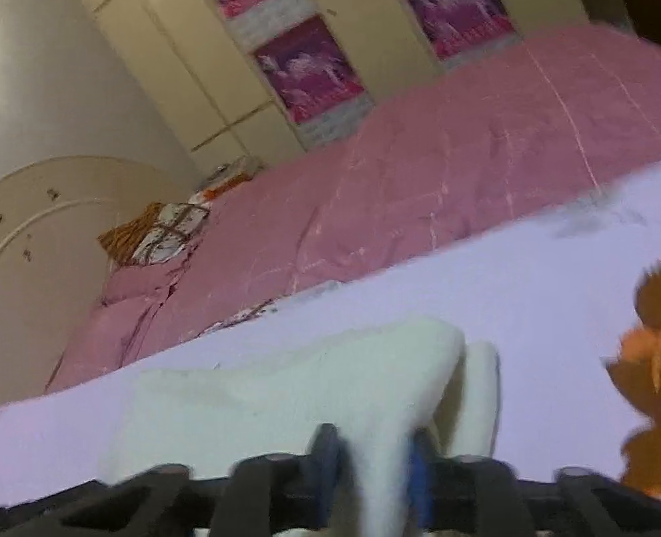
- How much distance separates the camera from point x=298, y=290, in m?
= 0.902
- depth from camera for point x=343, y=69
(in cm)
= 215.5
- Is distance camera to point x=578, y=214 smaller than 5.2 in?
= nope
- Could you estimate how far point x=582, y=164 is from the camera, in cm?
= 73.4
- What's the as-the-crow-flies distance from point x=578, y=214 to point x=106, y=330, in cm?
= 144.2
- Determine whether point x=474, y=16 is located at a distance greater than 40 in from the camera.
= yep
